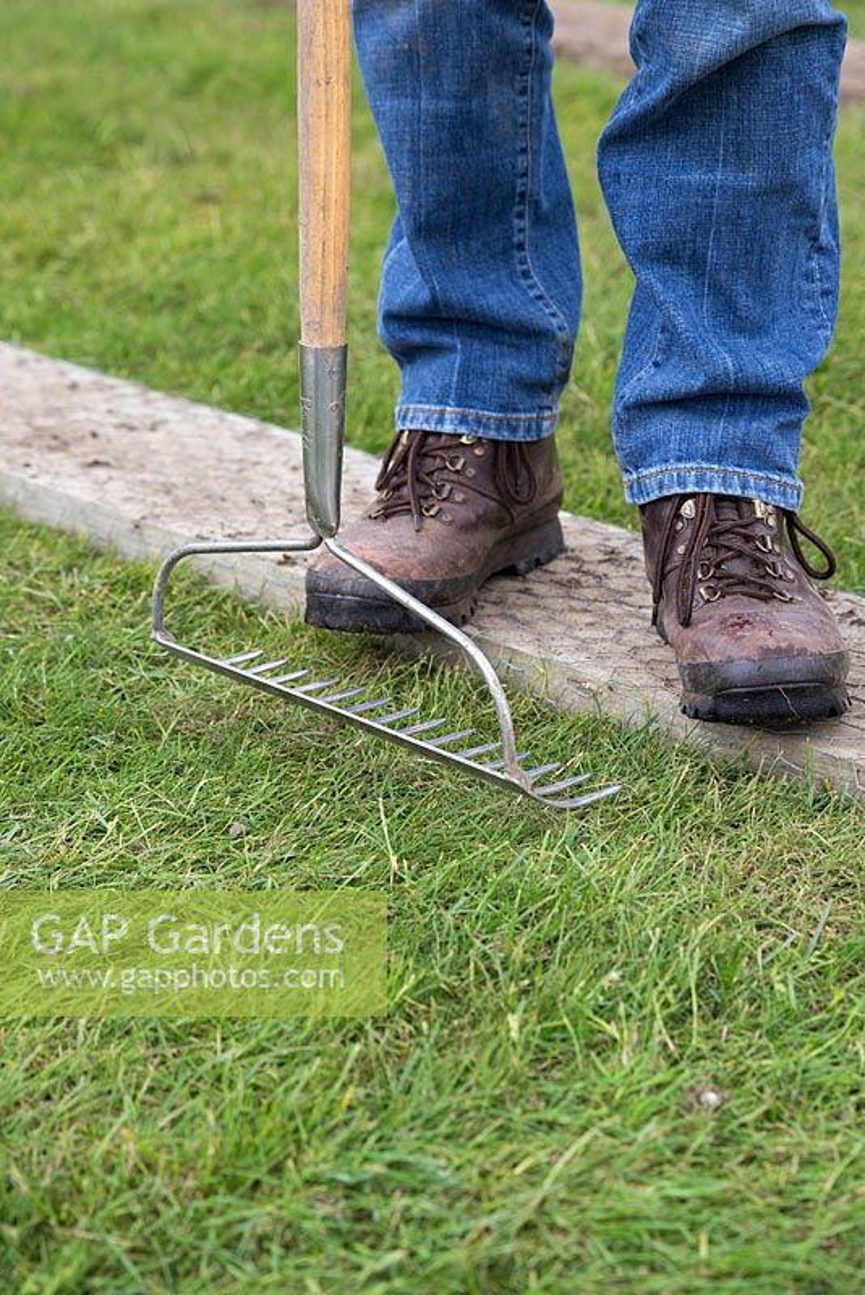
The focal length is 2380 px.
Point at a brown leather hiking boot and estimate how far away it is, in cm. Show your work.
Position in the image: (443, 530)
Edge pixels: (306, 617), (556, 455)
Size in pixels = √((556 − 306)² + (617 − 455)²) = 298 px
Physical size ≈ 23.6 cm
Distance from the camera = focal length × physical size / size in pixels = 2380 × 23.6 / 298 = 188.5 cm
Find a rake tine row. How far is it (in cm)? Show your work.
Position in the image: (412, 730)
Edge pixels: (201, 659), (603, 798)
Size in pixels = √((603 − 201)² + (798 − 659)²) = 425 px
Physical size ≈ 30.9 cm
Distance from the camera = focal length × physical size / size in pixels = 2380 × 30.9 / 425 = 173.0 cm
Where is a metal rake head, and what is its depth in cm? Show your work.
Position in the image: (383, 708)
Edge pixels: (159, 578), (603, 798)
Size in pixels = √((603 − 159)² + (798 − 578)²) = 496 px
Physical size ≈ 35.7 cm
Distance from the camera = focal length × physical size / size in pixels = 2380 × 35.7 / 496 = 171.3 cm
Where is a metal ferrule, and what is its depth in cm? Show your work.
Position in the image: (323, 433)
Edge pixels: (323, 347), (324, 536)
Size in pixels = √((324 − 323)² + (536 − 347)²) = 189 px
Physical size ≈ 13.5 cm
Distance from the camera = focal length × physical size / size in pixels = 2380 × 13.5 / 189 = 170.0 cm
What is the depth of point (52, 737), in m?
1.78
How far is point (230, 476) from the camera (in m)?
2.21
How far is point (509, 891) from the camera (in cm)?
158.1
